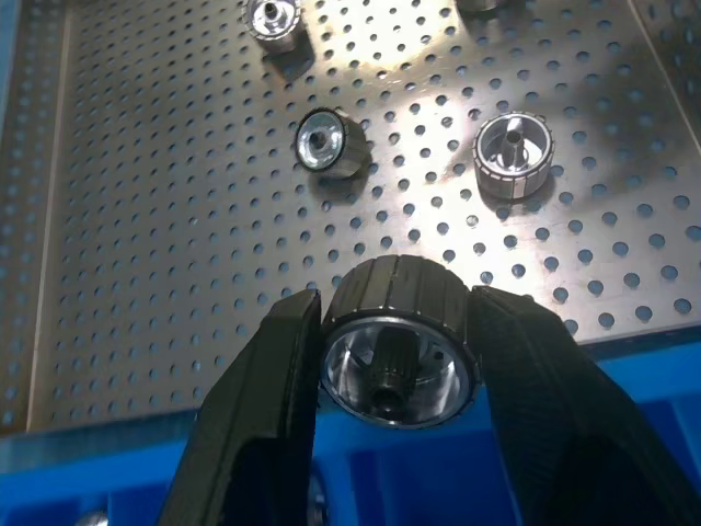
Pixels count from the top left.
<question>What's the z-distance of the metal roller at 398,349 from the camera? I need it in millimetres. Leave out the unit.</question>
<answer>92</answer>
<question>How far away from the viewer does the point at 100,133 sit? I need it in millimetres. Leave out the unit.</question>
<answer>327</answer>
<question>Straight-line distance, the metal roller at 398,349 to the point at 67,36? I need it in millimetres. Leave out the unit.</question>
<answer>443</answer>
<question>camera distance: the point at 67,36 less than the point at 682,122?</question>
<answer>Nope</answer>
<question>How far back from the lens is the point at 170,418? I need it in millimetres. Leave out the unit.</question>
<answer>246</answer>
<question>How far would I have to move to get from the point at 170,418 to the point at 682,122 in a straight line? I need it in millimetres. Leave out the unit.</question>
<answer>311</answer>
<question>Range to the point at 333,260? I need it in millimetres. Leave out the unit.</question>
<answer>240</answer>
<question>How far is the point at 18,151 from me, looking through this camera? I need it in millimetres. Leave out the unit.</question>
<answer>309</answer>
